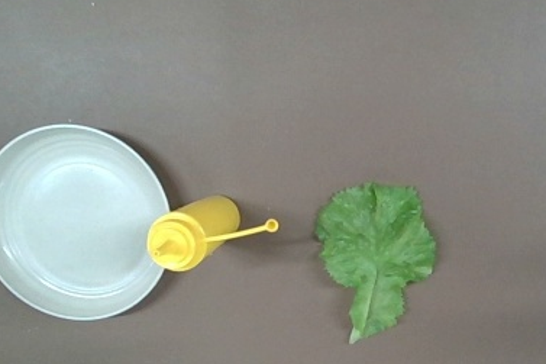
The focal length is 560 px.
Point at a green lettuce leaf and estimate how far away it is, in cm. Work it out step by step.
Pixel: (378, 244)
Edge pixels: (356, 185), (400, 314)
Apparent size = sqrt((400 - 356)**2 + (314 - 185)**2) = 136 px
Real size ~ 14.1 cm
Distance = focal length * real size / apparent size = 560 * 14.1 / 136 = 58.1 cm
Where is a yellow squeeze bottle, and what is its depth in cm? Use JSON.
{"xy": [186, 234], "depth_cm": 42.8}
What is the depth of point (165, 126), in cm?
56.4
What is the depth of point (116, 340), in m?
0.61
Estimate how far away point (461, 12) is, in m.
0.54
